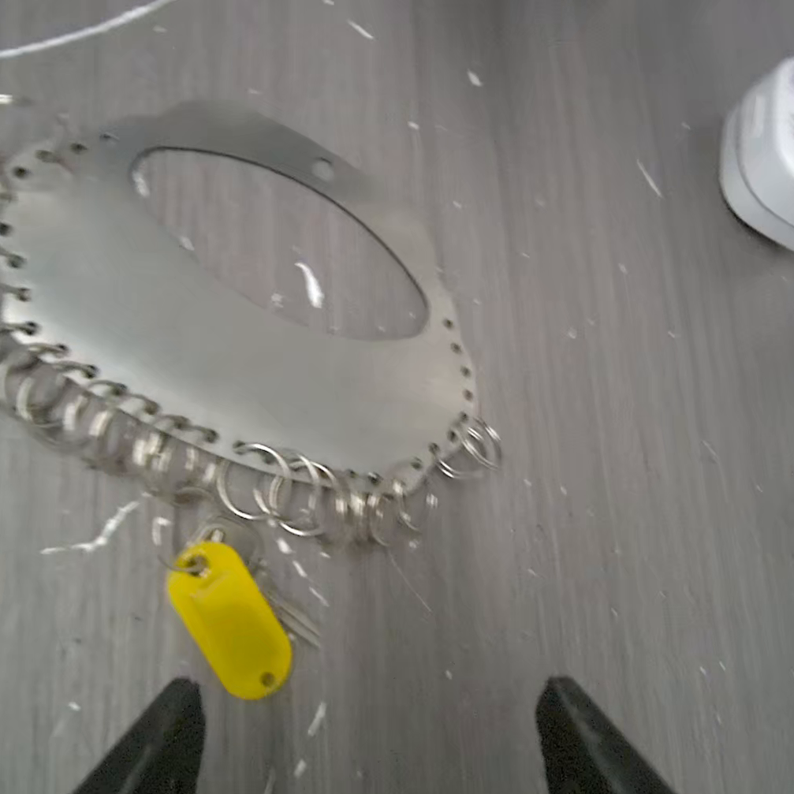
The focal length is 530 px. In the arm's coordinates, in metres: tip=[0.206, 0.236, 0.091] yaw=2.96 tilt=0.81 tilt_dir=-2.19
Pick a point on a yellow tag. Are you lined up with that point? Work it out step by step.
Yellow tag: pixel (217, 598)
Where the gripper would land, going straight down: (266, 637)
Gap right in the picture ~ -0.015 m
Gap up in the picture ~ 0.011 m
Picture right, in the arm's axes = (cos(yaw), sin(yaw)) = (cos(2.96), sin(2.96)) = (-0.984, 0.181)
Picture up, in the arm's axes = (-sin(yaw), cos(yaw)) = (-0.181, -0.984)
Move = gap right * picture right + gap up * picture up = -0.015 * (-0.984, 0.181) + 0.011 * (-0.181, -0.984) = (0.013, -0.014) m
Goal = tip + move = (0.206, 0.236) + (0.013, -0.014) = (0.219, 0.222) m
Distance to move = sqrt(0.013**2 + (-0.014)**2) = 0.019 m
Lined up (within 0.02 m)? 0.019 < 0.02, so yes
